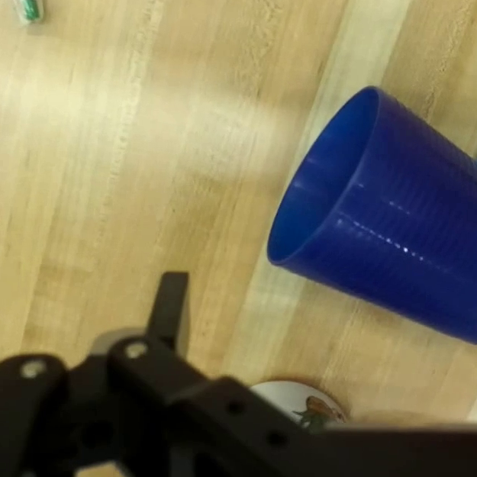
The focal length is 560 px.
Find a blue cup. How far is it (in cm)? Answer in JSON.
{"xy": [402, 227], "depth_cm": 18.9}
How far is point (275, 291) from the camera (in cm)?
28.8
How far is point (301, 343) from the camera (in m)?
0.29
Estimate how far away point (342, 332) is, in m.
0.29
